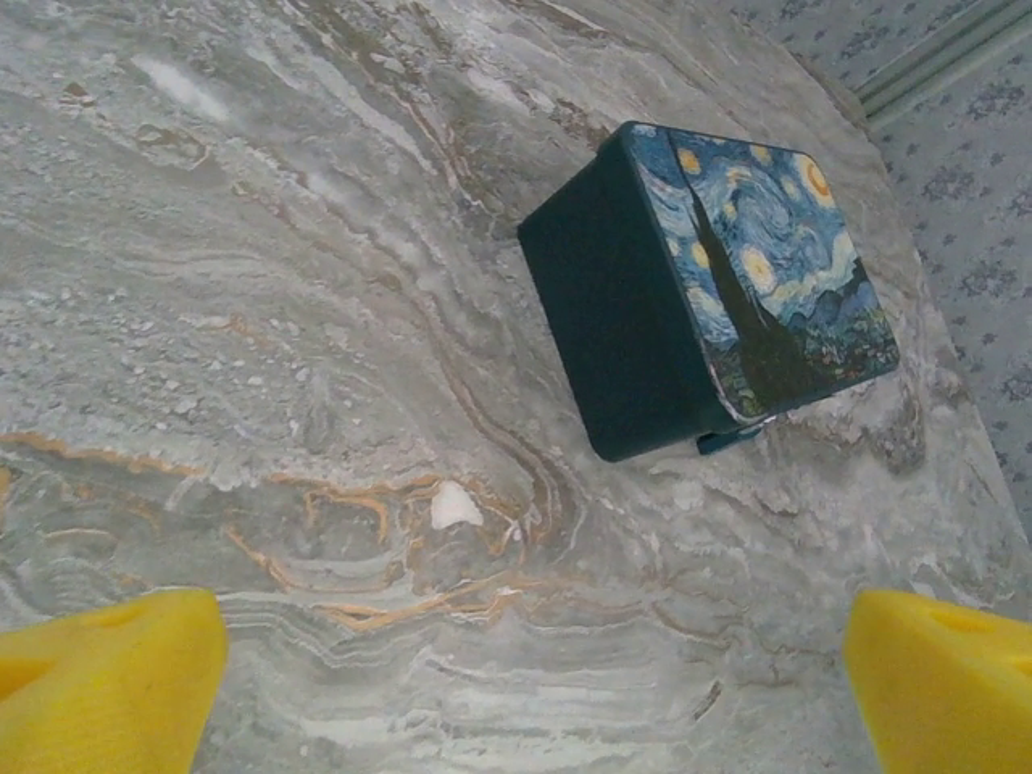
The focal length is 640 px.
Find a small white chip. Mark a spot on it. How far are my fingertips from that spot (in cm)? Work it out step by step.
Where the fingertips would meet: pixel (532, 625), depth ≈ 9.3 cm
Small white chip: pixel (455, 508), depth ≈ 23.5 cm
Ahead = object depth - fingertip depth = 23.5 - 9.3 = 14.2 cm
Right of the fingertips ≈ -2.7 cm
Down from the fingertips ≈ 1.0 cm
Straight-line distance = √(ahead² + right² + down²) = √(14.2² + (-2.7)² + 1.0²) = 14.5 cm
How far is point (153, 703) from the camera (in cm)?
7.8
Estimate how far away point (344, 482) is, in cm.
21.3
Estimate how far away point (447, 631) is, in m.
0.218
